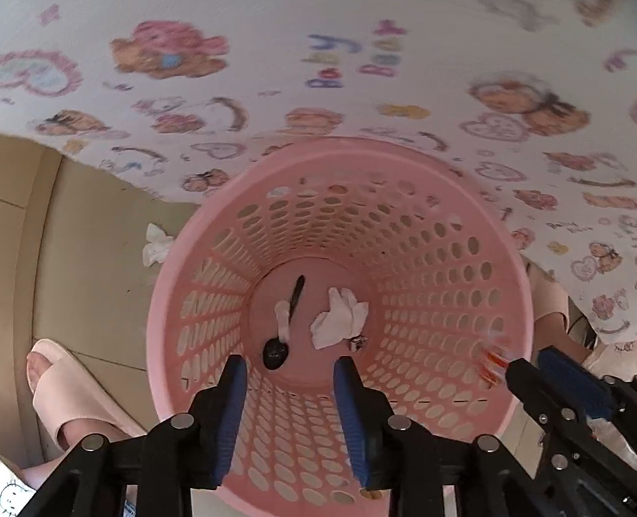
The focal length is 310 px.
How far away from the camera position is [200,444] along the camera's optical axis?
66 mm

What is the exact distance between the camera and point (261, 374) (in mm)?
327

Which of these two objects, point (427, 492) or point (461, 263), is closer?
point (427, 492)

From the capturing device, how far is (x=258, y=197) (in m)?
0.17

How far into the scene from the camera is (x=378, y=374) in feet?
1.07

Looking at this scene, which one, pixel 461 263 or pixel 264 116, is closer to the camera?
pixel 264 116

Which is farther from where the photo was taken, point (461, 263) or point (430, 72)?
point (461, 263)

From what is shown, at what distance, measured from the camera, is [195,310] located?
170 mm

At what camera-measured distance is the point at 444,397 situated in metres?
0.23

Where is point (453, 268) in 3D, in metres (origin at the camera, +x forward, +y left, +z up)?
(0.231, -0.110, -0.007)

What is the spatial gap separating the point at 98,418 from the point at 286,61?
0.39 meters

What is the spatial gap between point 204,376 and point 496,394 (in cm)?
21.2

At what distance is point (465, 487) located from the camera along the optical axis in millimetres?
58

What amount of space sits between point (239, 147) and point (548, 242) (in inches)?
9.81

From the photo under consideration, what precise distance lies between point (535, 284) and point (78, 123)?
0.56 metres

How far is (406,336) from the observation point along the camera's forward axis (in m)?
0.32

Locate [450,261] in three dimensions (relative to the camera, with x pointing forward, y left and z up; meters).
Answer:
(0.230, -0.107, -0.001)

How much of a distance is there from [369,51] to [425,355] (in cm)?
27.6

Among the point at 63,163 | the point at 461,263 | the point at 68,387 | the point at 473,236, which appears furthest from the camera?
the point at 63,163

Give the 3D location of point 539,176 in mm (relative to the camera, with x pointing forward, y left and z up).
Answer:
(127, -118, 46)

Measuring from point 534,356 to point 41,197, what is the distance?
72.7 centimetres

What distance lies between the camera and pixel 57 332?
0.958ft

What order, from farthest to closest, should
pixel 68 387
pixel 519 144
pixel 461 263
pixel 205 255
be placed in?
pixel 68 387 → pixel 461 263 → pixel 205 255 → pixel 519 144
